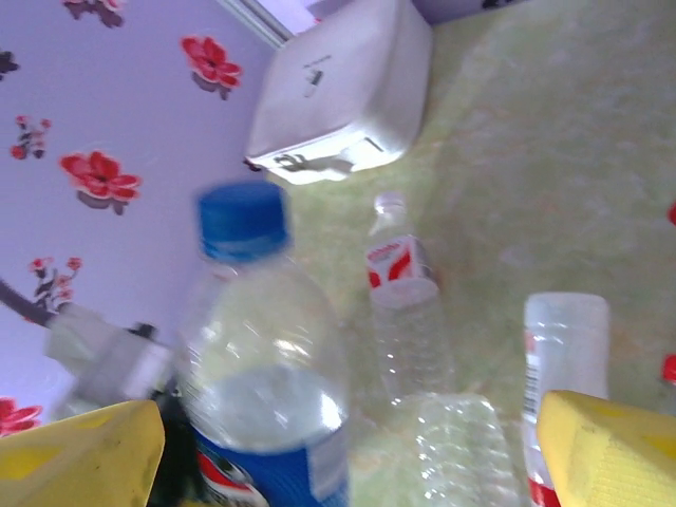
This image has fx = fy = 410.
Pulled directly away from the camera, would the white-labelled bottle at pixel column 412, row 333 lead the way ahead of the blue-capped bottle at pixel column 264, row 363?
yes
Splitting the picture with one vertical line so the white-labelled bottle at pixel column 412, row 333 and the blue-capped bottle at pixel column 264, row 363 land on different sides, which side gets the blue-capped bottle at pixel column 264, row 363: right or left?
left
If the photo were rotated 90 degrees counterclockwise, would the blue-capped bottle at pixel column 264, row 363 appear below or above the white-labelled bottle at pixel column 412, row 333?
below
